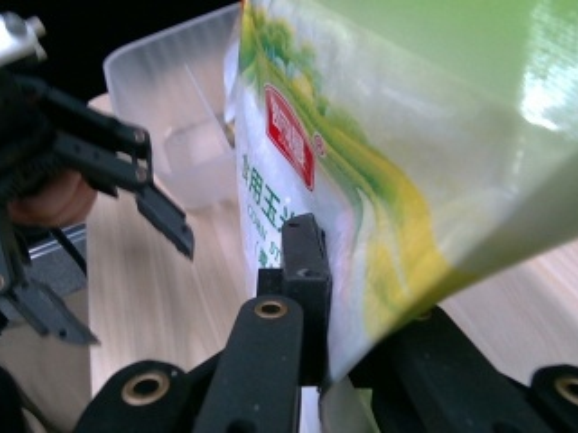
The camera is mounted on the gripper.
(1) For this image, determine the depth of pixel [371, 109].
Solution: I'd say 0.08 m.
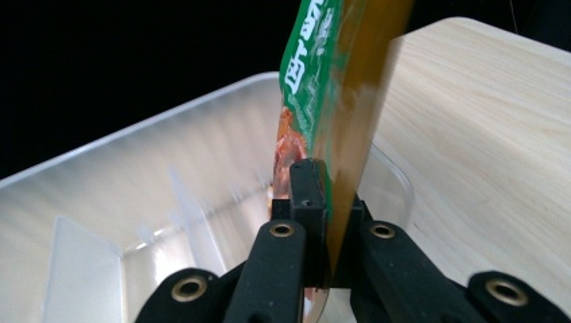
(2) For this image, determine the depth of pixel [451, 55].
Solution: I'd say 0.33 m.
